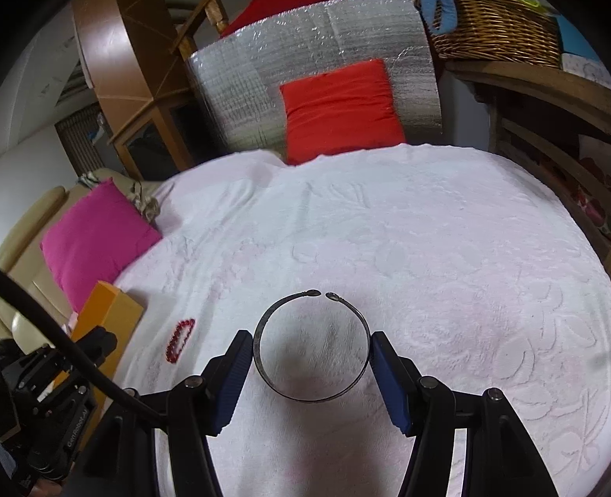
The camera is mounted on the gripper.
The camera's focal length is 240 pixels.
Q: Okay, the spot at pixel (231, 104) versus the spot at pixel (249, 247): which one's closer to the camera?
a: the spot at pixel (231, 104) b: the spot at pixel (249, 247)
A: b: the spot at pixel (249, 247)
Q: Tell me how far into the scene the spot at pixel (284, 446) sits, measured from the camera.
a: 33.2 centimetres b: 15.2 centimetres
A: b: 15.2 centimetres
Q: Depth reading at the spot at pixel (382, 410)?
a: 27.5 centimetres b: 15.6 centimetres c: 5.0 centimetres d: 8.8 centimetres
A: b: 15.6 centimetres
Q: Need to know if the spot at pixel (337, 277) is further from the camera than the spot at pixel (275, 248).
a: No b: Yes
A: a: No
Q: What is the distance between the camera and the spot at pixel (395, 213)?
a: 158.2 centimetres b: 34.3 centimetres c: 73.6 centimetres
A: b: 34.3 centimetres
